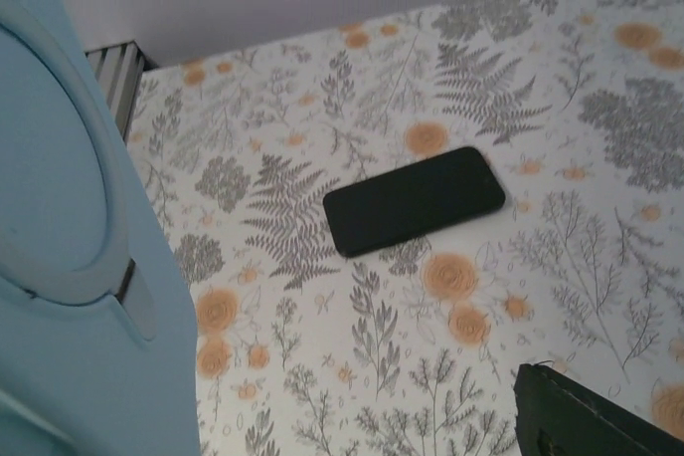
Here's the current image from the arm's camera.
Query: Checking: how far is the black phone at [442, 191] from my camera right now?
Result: Roughly 37.0 centimeters from the viewpoint.
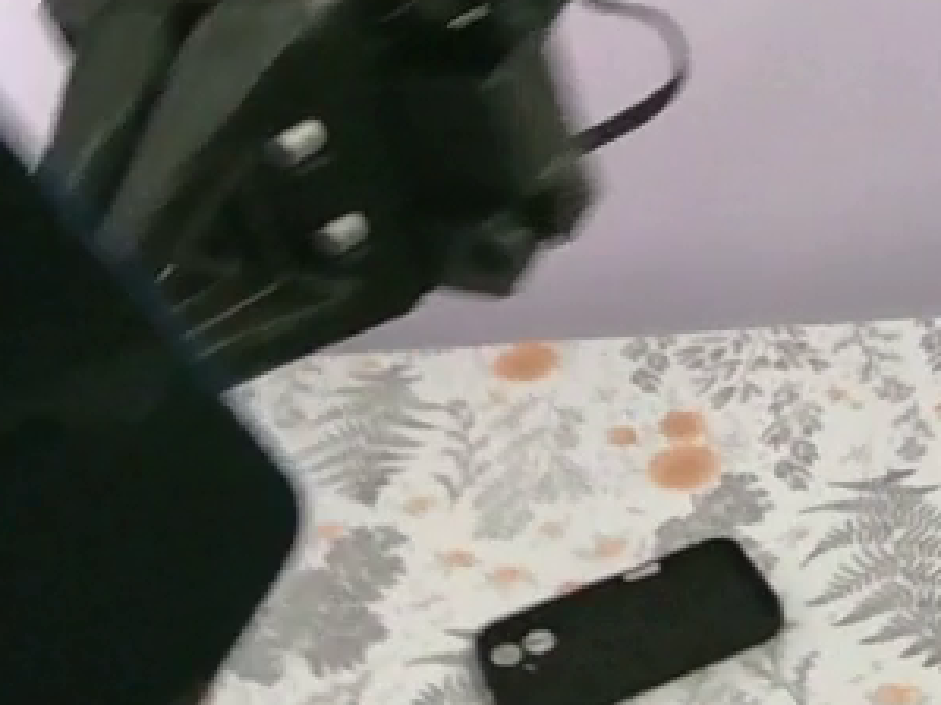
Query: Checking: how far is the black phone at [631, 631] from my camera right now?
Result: Roughly 70.1 centimeters from the viewpoint.
